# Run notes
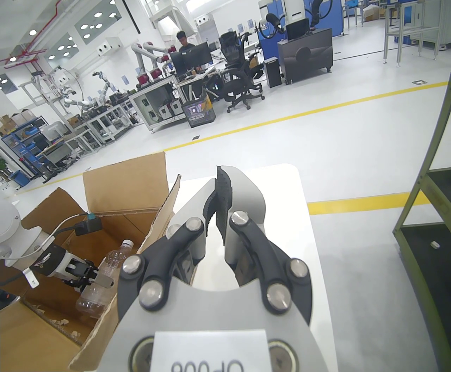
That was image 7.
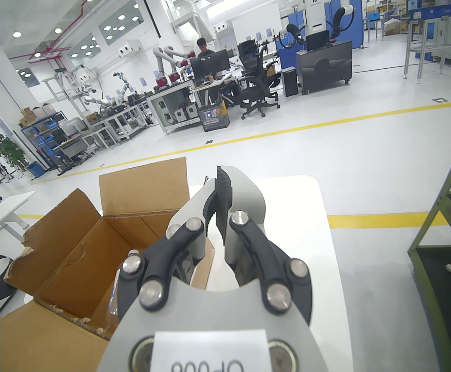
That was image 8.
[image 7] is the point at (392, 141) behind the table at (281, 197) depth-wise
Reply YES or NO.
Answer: YES
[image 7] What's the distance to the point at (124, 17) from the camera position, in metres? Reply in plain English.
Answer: The camera depth at the point at (124, 17) is 4.60 m.
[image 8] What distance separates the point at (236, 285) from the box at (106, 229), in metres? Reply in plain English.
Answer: Between the point at (236, 285) and the box at (106, 229), the distance is 0.39 m.
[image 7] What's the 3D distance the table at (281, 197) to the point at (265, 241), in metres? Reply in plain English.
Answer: Between the table at (281, 197) and the point at (265, 241), the distance is 0.42 m.
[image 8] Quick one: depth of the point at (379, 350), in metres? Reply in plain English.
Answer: Looking through the camera, the point at (379, 350) is about 0.57 m away.
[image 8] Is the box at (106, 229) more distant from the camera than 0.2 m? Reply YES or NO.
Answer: YES
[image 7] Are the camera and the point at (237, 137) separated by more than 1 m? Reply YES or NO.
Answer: YES
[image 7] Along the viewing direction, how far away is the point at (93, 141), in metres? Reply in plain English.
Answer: Seen from the camera, the point at (93, 141) lies at a depth of 4.56 m.
